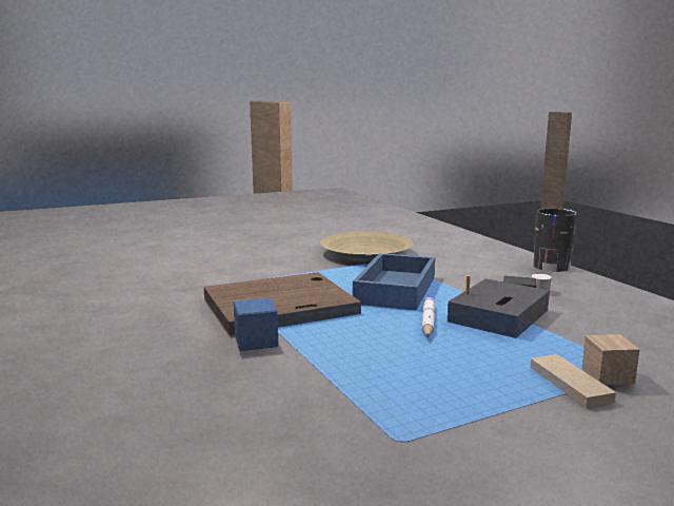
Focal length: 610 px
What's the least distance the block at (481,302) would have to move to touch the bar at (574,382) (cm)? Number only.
6.8

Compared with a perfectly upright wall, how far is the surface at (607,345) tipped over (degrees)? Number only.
89

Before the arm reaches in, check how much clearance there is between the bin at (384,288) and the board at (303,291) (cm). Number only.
0.6

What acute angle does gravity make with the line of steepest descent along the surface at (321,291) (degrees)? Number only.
90

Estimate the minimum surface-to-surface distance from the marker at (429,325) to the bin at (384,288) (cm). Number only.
0.6

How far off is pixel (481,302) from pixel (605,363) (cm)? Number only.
17.5

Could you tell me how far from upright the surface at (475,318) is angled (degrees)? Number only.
0

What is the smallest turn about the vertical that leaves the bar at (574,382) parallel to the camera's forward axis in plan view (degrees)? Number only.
17

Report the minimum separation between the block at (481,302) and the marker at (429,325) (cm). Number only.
1.5

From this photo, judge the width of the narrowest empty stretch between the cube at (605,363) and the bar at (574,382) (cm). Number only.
0.9

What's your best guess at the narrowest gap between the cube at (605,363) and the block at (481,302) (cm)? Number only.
8.7

